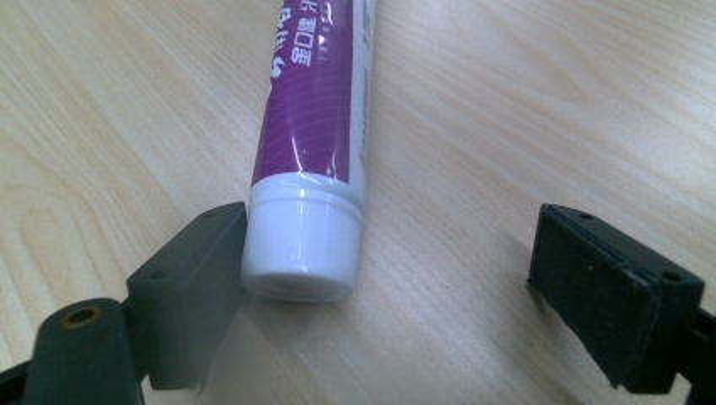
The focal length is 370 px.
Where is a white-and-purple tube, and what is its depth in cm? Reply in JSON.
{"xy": [299, 265], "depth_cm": 7.9}
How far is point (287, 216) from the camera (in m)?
0.083
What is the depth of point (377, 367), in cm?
9.5
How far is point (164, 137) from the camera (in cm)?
12.9
